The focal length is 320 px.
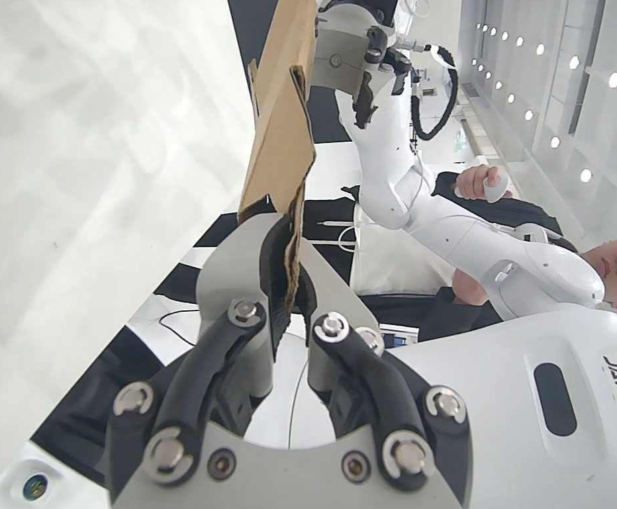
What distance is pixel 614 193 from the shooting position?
4.962 m

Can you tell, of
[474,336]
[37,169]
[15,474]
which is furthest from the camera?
[15,474]

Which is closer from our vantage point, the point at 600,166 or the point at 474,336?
the point at 474,336

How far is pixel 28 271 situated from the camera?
27.3cm

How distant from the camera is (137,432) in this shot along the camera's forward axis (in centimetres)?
6.6

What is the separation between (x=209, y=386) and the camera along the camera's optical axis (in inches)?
2.96

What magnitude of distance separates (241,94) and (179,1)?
205 millimetres

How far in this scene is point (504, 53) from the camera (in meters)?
6.585

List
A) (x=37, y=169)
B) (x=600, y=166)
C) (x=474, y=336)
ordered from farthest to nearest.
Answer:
(x=600, y=166) → (x=474, y=336) → (x=37, y=169)

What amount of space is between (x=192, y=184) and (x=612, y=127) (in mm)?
7011

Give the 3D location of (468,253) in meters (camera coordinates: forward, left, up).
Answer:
(0.530, -0.262, 0.002)

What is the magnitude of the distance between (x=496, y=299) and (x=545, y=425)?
0.291 meters

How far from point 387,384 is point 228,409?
41mm

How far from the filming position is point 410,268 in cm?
84.7

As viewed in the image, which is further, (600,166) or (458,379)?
(600,166)

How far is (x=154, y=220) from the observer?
0.423 metres

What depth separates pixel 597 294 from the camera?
1.453ft

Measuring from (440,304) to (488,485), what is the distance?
568mm

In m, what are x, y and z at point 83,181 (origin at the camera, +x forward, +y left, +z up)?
(0.321, 0.245, 0.079)

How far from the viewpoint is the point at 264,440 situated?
366 millimetres

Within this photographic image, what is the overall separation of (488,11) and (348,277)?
8.492m

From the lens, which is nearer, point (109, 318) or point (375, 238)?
point (109, 318)

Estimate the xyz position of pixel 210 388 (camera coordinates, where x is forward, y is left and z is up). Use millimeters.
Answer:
(75, 23, -32)
